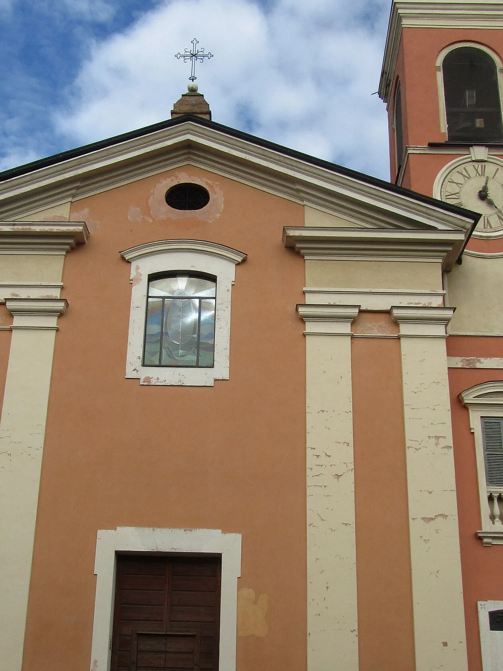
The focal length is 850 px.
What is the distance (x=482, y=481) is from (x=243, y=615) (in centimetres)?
418

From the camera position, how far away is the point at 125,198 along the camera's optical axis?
13.4m

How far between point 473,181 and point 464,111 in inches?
66.2

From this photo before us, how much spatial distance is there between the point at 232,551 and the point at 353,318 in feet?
12.5

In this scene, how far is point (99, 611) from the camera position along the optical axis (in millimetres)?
10920

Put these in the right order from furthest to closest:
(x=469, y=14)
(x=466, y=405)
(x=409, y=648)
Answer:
(x=469, y=14), (x=466, y=405), (x=409, y=648)

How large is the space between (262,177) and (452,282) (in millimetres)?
3587

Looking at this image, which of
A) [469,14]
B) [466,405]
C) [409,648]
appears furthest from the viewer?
[469,14]

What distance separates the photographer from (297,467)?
11703 mm

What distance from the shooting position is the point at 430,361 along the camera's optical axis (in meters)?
12.4

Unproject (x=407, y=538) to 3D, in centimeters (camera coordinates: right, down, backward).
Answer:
(208, 272, -1139)

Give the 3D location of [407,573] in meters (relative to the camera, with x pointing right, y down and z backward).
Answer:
(2.05, 3.14, -11.20)

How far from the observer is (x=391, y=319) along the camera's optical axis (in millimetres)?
12684

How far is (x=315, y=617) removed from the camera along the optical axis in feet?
35.8

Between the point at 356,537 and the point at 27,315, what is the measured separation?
5.70 metres

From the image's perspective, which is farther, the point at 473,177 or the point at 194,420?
the point at 473,177

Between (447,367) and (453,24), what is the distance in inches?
297

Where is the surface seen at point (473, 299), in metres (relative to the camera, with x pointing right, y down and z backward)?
(3.60, -0.58, -14.09)

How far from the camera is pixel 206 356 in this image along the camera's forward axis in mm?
12398

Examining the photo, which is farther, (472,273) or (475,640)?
(472,273)

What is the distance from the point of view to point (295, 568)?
11184 millimetres

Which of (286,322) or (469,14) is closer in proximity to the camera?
(286,322)

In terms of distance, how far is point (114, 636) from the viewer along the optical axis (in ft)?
36.2
